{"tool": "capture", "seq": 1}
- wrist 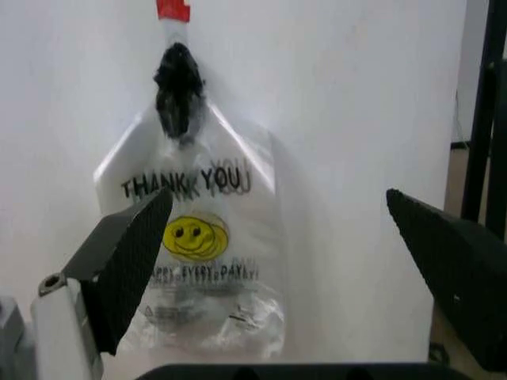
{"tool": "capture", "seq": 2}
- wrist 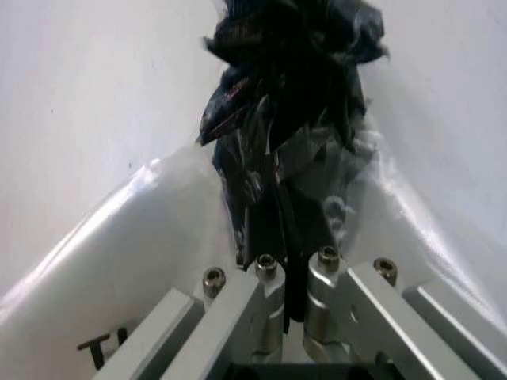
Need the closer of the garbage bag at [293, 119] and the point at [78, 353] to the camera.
the garbage bag at [293, 119]
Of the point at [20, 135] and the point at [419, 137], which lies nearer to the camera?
the point at [419, 137]
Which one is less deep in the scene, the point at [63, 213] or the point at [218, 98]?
the point at [218, 98]
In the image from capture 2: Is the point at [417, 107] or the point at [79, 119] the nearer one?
the point at [417, 107]
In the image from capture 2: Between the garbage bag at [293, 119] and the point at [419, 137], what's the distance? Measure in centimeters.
8.1 centimetres
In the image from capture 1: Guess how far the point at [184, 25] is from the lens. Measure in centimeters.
45.5 centimetres
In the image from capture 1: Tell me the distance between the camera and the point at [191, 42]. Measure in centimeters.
46.1 centimetres
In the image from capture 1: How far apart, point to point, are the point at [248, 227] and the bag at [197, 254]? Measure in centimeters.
11.4 centimetres
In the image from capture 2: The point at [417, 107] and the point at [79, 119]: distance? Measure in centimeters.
25.3 centimetres
